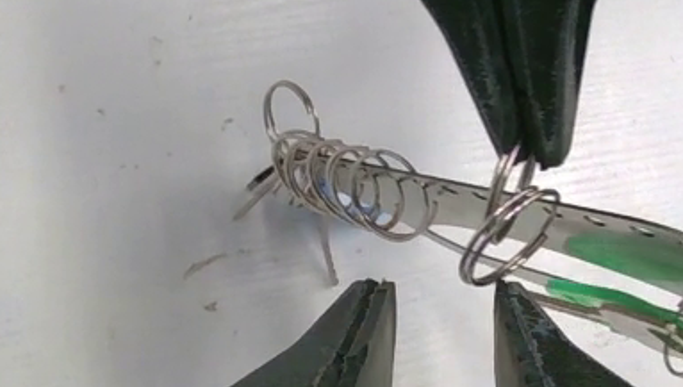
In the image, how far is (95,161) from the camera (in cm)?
31.0

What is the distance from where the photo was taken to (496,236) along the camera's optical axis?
14.8cm

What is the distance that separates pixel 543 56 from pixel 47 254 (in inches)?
9.42

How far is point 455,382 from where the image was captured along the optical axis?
0.996 ft

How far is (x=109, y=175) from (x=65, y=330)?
60 millimetres

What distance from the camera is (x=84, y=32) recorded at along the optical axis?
1.039ft

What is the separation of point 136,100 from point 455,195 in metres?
0.18

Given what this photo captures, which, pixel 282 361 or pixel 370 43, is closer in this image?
pixel 282 361

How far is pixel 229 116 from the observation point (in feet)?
1.03

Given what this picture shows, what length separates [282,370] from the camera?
0.10m

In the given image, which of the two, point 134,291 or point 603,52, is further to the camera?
point 603,52

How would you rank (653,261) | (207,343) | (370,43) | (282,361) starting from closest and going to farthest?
(282,361)
(653,261)
(207,343)
(370,43)

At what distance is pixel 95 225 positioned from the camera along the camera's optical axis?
1.004ft

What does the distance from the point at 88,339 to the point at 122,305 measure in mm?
17

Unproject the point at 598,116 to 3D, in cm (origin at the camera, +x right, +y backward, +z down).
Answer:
(11.1, -32.4, -3.3)

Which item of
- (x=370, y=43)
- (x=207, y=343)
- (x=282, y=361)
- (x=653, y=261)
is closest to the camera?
(x=282, y=361)

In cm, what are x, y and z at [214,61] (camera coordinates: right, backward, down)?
(-4.9, -31.8, -5.2)

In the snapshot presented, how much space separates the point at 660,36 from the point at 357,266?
0.17 m

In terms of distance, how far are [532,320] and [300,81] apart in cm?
21.6

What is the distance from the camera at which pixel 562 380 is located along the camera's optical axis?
0.299ft

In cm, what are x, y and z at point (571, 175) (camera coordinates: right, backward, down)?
(9.8, -32.0, -0.8)

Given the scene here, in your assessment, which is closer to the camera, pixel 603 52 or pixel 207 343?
pixel 207 343

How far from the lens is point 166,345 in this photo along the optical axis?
0.986ft
